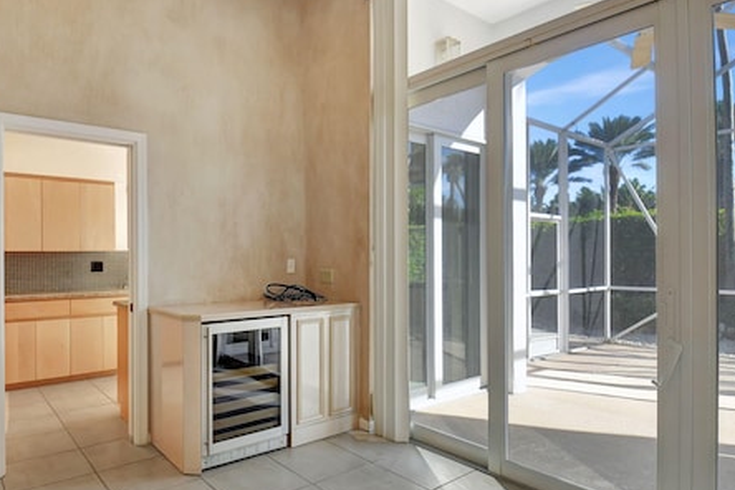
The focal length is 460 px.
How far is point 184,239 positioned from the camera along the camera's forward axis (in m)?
3.52

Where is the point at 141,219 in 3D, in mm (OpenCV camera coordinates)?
(-1664, -183, 3277)

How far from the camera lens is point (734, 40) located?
227cm

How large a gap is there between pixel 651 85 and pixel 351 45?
220cm

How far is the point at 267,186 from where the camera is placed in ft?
13.3

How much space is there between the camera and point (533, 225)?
3071mm

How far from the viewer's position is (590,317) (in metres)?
2.75

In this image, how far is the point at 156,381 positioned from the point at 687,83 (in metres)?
3.55

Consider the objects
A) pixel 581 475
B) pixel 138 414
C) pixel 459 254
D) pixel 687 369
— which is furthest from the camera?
pixel 459 254

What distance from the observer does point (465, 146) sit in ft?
13.4

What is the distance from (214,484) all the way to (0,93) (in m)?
2.76

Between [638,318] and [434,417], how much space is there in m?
1.77

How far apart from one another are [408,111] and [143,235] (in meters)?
2.15

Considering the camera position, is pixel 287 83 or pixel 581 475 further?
pixel 287 83

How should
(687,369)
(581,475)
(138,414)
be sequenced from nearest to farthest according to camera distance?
(687,369) < (581,475) < (138,414)

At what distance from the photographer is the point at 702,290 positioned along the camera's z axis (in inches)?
88.0

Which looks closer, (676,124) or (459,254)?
(676,124)

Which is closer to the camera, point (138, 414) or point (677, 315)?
point (677, 315)

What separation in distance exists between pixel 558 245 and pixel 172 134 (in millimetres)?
2838

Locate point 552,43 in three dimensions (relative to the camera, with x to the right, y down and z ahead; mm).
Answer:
(1009, -1107, 2815)

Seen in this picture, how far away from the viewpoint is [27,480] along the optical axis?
8.41 feet

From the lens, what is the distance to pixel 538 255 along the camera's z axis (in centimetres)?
308

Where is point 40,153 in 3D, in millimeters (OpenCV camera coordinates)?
(-3551, -990, 4796)
